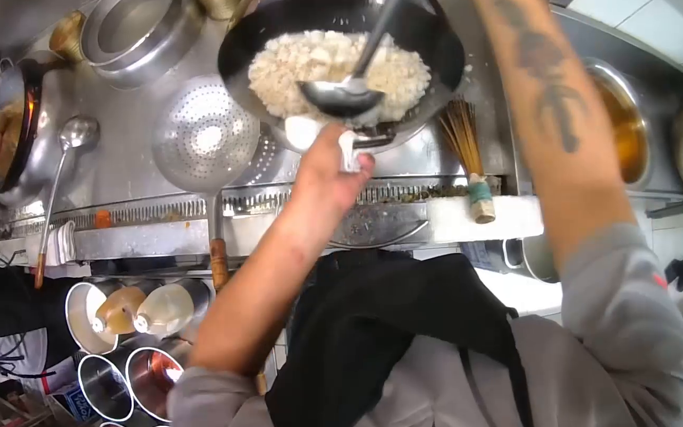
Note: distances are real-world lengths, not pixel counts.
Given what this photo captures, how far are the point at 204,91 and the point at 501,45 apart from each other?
24.86 inches

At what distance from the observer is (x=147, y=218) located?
28.63 inches

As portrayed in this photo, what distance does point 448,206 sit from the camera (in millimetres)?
653

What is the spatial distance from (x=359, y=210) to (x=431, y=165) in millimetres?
232

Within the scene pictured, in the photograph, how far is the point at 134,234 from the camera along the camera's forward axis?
0.66 metres

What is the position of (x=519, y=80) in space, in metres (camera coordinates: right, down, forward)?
(0.157, -0.121, 0.240)

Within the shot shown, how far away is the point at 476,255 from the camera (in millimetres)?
1271

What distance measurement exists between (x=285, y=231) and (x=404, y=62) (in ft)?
1.40

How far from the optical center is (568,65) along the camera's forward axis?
202 millimetres

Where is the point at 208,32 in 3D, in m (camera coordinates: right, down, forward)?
(-0.370, -0.514, 0.753)

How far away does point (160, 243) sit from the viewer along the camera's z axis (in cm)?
65.6

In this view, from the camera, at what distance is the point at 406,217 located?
0.66 metres

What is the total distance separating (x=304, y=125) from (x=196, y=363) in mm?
311

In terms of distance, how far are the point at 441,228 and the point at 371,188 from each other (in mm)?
190

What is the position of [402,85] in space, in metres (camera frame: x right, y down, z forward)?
(0.108, -0.231, 0.543)

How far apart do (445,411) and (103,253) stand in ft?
2.72

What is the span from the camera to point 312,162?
0.35m

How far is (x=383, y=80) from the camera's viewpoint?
55.8cm
